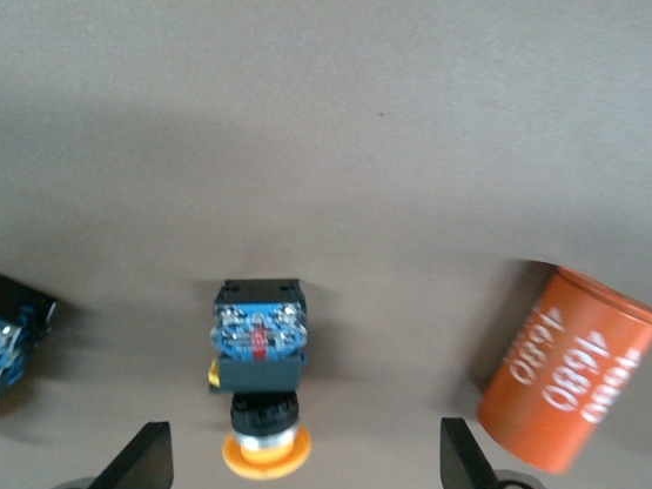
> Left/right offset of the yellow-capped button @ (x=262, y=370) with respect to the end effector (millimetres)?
left: 20 mm
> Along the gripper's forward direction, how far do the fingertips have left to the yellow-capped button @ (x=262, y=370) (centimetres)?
1.9 cm
